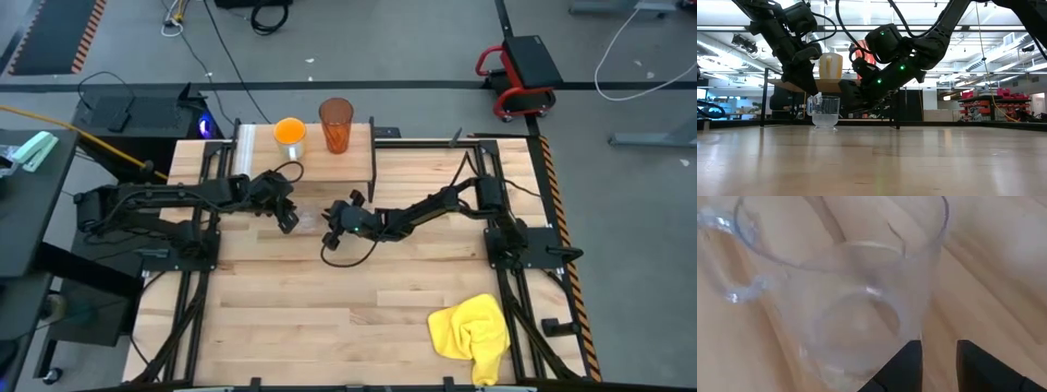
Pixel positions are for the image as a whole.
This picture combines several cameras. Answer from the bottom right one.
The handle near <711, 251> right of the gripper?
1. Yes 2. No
2. No
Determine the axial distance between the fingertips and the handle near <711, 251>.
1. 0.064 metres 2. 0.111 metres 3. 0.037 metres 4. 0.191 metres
2. 0.111 metres
